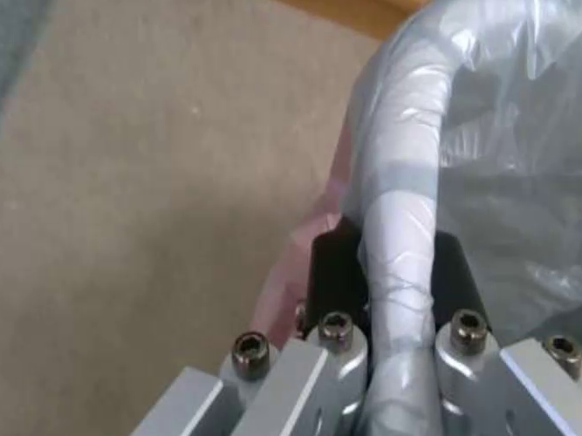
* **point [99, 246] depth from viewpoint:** 36 cm
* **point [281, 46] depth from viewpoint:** 47 cm
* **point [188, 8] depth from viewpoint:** 46 cm
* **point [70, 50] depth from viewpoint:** 42 cm
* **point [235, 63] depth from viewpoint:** 45 cm
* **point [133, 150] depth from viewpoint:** 40 cm
